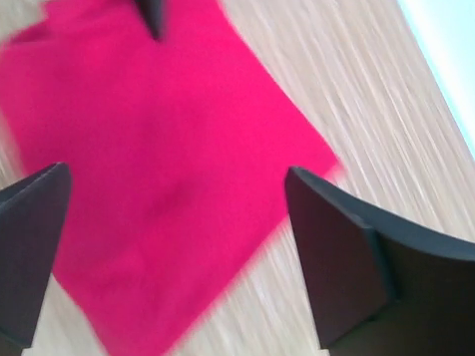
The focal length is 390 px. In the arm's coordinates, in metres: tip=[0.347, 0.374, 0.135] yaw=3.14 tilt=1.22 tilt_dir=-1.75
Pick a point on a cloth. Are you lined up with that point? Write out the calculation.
Cloth: pixel (179, 137)
Spot straight below the gripper: (101, 206)
Gap right in the picture ≈ 0.052 m
Gap up in the picture ≈ 0.050 m
Picture right, in the arm's axes = (cos(yaw), sin(yaw)) = (cos(3.14), sin(3.14)) = (-1.000, 0.002)
Picture up, in the arm's axes = (-sin(yaw), cos(yaw)) = (-0.002, -1.000)
Move = gap right × picture right + gap up × picture up = 0.052 × (-1.000, 0.002) + 0.050 × (-0.002, -1.000) = (-0.052, -0.050) m
Target = tip + move = (0.347, 0.374) + (-0.052, -0.050) = (0.295, 0.324) m
Length of the move = √((-0.052)² + (-0.050)²) = 0.072 m
Lined up (within 0.02 m)? 0.072 ≥ 0.02, so no
